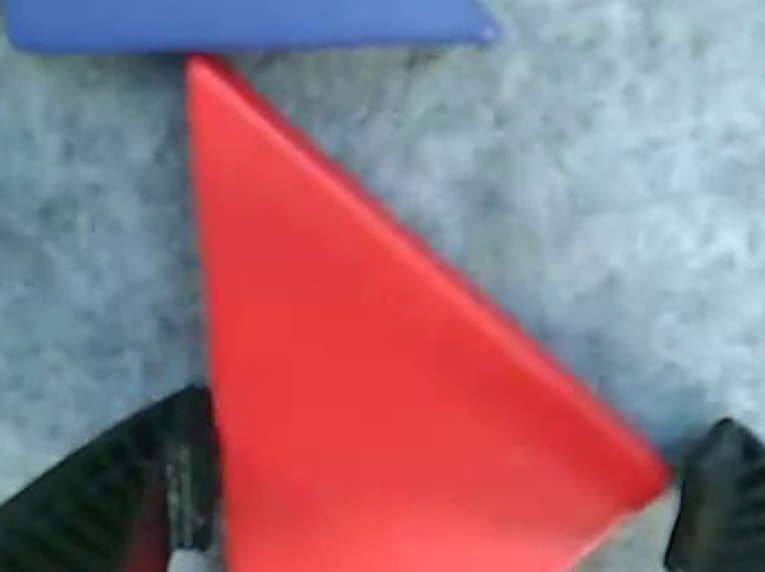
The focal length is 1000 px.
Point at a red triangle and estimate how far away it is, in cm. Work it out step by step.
Position in the image: (420, 466)
Endpoints: (219, 413), (575, 382)
Size in the image = √((575 − 219)² + (413 − 382)²) = 357 px
Real size ≈ 3.5 cm
Depth = focal length × real size / size in the image = 1000 × 3.5 / 357 = 9.8 cm
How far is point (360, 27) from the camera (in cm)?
9.0
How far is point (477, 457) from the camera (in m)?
0.10
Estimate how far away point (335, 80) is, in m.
0.10
